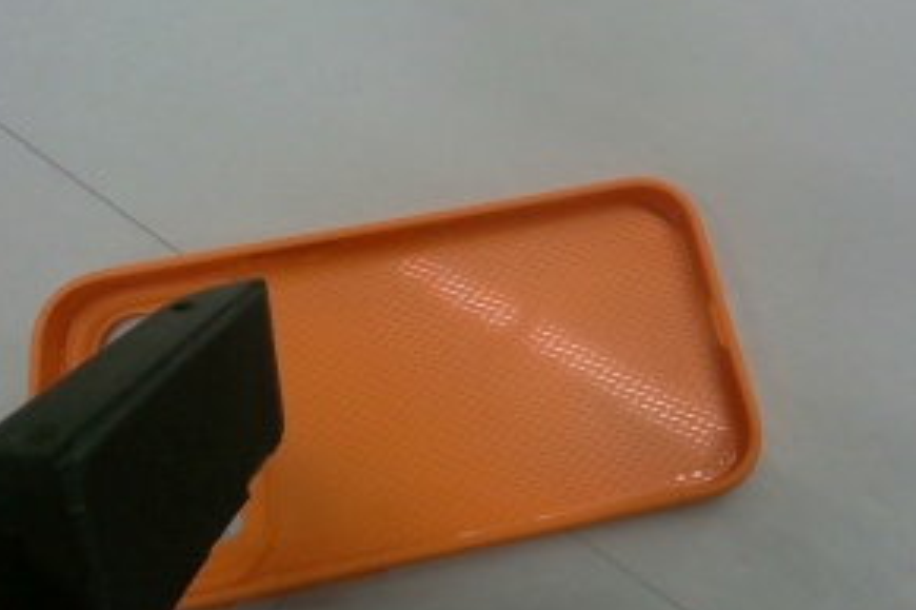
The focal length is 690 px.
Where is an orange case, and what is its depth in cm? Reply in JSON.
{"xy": [516, 396], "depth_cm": 15.8}
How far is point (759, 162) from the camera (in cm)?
18.0
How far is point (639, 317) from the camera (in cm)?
16.5
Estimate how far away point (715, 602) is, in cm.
14.5
